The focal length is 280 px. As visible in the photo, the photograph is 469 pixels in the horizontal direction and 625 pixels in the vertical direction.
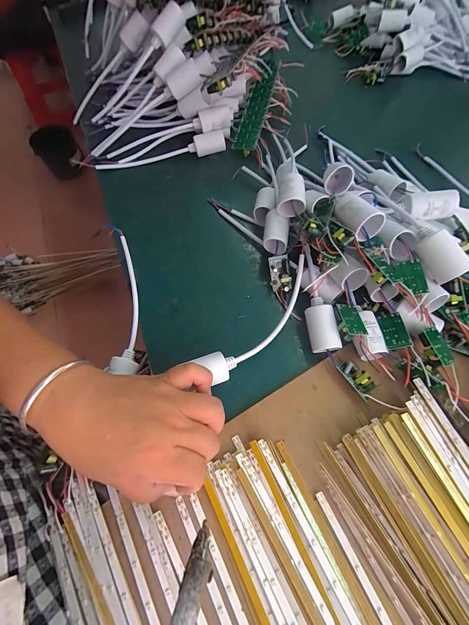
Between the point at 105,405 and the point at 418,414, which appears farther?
the point at 418,414

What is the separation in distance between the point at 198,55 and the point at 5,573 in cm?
54.1

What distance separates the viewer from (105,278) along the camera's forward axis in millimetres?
1135

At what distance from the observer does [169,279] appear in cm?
32.0

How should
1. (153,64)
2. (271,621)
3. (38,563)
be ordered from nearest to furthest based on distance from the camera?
(271,621) < (38,563) < (153,64)

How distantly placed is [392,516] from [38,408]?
264 mm

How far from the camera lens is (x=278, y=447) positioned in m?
0.240

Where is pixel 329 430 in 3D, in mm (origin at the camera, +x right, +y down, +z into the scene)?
(84, 104, 248)

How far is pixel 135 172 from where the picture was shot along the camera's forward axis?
413mm

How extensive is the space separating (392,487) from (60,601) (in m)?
0.256

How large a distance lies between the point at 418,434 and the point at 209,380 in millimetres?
171

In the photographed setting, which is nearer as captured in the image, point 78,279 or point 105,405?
point 105,405

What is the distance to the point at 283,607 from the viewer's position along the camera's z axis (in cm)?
19.0

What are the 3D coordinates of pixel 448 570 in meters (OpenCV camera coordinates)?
(0.147, 0.177, 0.193)

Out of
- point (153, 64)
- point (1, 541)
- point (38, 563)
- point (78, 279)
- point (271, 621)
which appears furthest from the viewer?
point (78, 279)

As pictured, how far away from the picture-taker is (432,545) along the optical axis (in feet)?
0.654

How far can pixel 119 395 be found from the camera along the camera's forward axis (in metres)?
0.204

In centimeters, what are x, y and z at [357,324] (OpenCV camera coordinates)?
(11.3, 1.1, 26.0)

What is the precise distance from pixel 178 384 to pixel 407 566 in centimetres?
20.9

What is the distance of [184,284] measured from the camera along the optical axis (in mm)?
316

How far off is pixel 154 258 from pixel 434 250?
285mm

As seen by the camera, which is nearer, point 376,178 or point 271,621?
point 271,621

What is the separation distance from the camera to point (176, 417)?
20.4 centimetres
